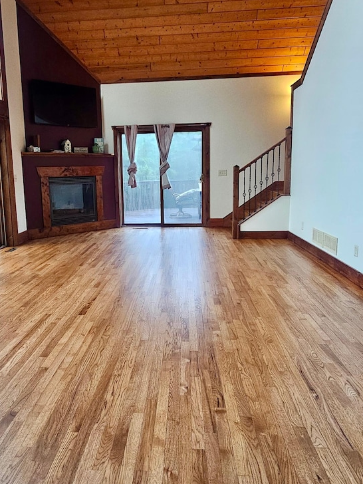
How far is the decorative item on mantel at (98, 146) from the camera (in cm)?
745.3
